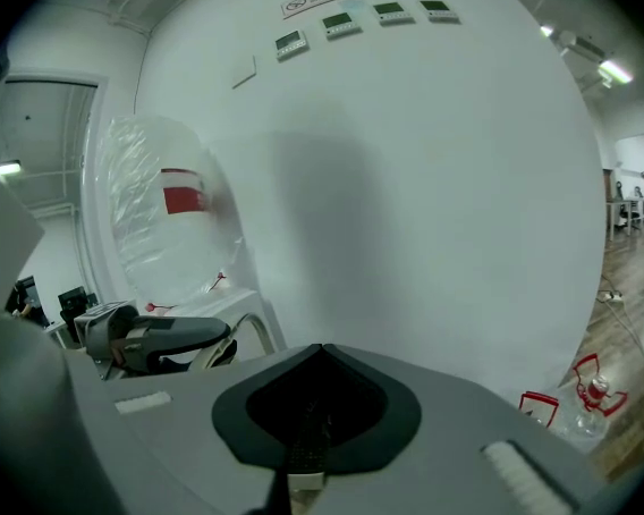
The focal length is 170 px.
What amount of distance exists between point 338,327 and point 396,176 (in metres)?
0.35

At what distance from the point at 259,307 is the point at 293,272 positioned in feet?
0.45

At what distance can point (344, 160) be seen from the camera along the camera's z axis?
30.1 centimetres

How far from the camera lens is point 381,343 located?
1.201 feet

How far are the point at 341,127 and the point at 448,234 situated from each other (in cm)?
28.1

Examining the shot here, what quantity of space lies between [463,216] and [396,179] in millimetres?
137

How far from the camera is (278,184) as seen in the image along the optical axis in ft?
1.19

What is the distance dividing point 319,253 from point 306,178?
15.9cm

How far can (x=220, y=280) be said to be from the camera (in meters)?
0.42

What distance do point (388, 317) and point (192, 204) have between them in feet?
1.61

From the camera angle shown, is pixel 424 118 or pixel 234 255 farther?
pixel 234 255

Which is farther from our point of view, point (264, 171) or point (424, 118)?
point (264, 171)

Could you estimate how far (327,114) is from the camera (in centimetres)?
28.7

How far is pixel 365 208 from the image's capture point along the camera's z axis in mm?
310

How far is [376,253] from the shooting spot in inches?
12.71

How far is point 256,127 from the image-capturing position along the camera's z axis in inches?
13.54

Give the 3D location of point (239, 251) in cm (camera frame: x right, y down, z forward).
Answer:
(-22.3, -1.8, 44.3)

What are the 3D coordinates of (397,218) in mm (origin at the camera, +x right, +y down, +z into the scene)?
(137, -73, 294)

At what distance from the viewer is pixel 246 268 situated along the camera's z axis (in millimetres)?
451

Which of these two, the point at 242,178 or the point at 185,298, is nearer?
the point at 185,298

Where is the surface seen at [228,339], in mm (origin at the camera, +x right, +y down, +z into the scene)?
(-86, 74, 137)
